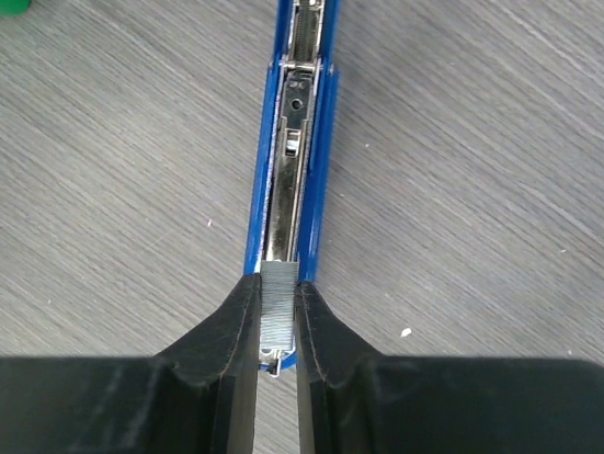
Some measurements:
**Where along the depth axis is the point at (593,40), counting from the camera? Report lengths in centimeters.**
18.9 centimeters

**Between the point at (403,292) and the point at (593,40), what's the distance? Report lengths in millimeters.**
138 millimeters

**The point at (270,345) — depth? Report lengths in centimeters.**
15.4 centimeters

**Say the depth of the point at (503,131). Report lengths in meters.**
0.199 meters

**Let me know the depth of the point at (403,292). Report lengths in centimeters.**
21.6 centimeters

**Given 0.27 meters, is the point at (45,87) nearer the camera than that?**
yes

